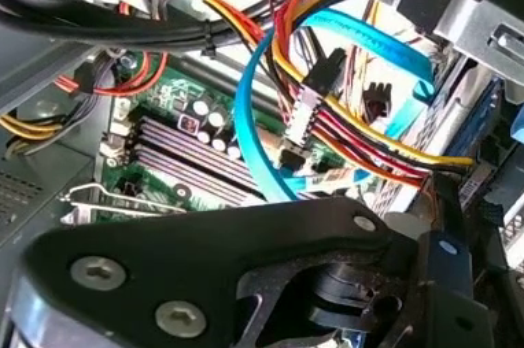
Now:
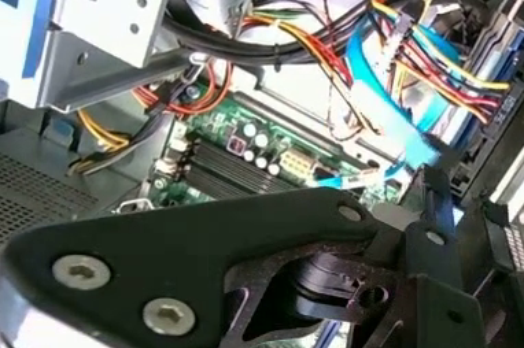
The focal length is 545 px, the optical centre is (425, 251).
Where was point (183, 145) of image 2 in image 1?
[125, 129]
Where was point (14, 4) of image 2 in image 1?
out of view
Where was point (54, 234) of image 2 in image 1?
on the gripper
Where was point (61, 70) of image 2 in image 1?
out of view
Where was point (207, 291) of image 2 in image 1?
on the gripper
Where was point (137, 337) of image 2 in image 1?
on the gripper
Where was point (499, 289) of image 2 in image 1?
on the gripper
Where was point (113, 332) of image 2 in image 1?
on the gripper
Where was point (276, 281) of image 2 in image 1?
on the gripper
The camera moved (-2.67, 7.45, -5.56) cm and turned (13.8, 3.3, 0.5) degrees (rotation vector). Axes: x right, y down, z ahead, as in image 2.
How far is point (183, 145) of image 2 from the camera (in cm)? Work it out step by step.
Same point in image 1: (125, 129)
Lens distortion: small
Corrected for the turn = (125, 129) rotated by (-13.8, -3.3, -0.5) degrees = (90, 263)
Disparity in y = 263 - 145 = 118 px
Pixels from centre = 263 - 251 = 12 px
Depth = (focal length · move down - pixels from centre · move ahead) / disparity = (545 · 7.45 - 12 · (-5.56)) / 118 = (4060.25 - (-66.72)) / 118 = 4126.97 / 118 = 35.0 cm
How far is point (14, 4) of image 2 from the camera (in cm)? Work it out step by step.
Same point in image 1: out of view, so can't triangulate
Estimated depth ≈ 18.7 cm
